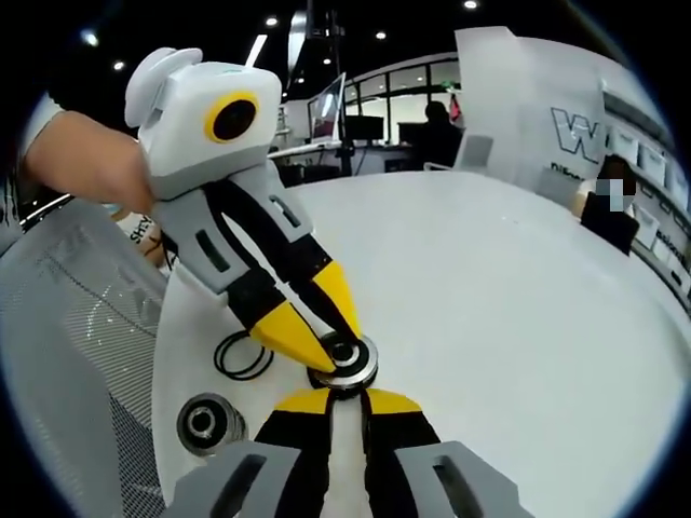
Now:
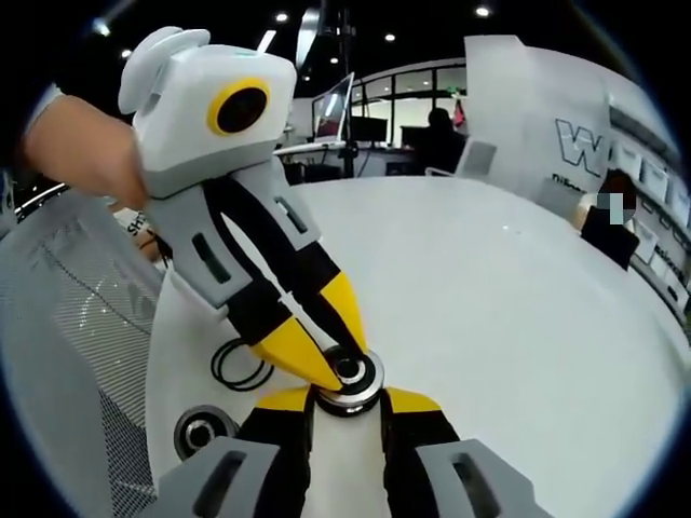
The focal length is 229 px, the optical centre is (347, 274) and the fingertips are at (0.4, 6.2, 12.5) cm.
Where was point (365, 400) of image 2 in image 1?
[358, 382]
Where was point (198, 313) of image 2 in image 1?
[201, 309]
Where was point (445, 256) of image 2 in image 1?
[440, 246]
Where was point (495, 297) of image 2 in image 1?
[491, 285]
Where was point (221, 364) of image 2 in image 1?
[224, 355]
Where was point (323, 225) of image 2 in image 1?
[317, 220]
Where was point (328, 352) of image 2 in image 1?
[324, 338]
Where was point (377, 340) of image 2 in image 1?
[371, 328]
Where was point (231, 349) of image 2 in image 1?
[233, 341]
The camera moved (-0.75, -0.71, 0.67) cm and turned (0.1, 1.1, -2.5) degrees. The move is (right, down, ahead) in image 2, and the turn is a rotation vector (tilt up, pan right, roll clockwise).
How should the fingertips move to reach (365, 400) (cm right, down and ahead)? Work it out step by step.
Same point in image 1: (358, 382)
Lens distortion: too large to triangulate
Estimated depth ≈ 10.8 cm
Right of the camera ≈ 0.9 cm
Down from the camera ≈ 6.7 cm
From the fingertips = (right, down, depth) − fingertips = (0.9, 6.7, 10.8) − (0.4, 6.2, 12.5) = (0.5, 0.5, -1.7) cm
Between the fingers? yes
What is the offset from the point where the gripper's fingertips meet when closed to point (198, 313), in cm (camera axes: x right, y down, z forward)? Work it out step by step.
Same point in image 1: (201, 309)
Lens distortion: large, but it mostly cancels out here
Corrected for the turn = (201, 309) rotated by (-0.1, -1.1, 2.5) degrees = (193, 303)
Shift in y = 303 − 313 = -10 px
Pixels from centre = 303 − 274 = 29 px
Depth = (focal length × move down − pixels from centre × move ahead) ÷ shift = (229 × (-0.71) − 29 × 0.67) ÷ (-10) = (-162.59 − 19.43) ÷ (-10) = -182.02 ÷ (-10) = 18.2 cm
Right of the camera ≈ -14.3 cm
Down from the camera ≈ 3.7 cm
From the fingertips = (right, down, depth) − fingertips = (-14.3, 3.7, 18.2) − (0.4, 6.2, 12.5) = (-14.7, -2.5, 5.7) cm
Between the fingers? no
